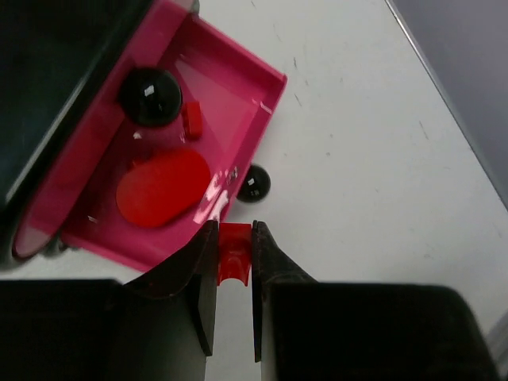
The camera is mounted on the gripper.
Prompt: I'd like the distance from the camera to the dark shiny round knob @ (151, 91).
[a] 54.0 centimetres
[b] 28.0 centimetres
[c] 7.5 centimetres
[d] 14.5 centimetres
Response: [d]

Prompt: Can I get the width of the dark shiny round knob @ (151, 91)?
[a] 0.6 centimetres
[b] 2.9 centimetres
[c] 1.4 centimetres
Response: [b]

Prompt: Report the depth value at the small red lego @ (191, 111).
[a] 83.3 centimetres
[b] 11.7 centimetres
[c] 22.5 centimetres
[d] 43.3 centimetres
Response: [c]

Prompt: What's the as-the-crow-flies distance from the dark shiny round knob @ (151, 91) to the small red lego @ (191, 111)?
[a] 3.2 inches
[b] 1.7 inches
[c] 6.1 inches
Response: [a]

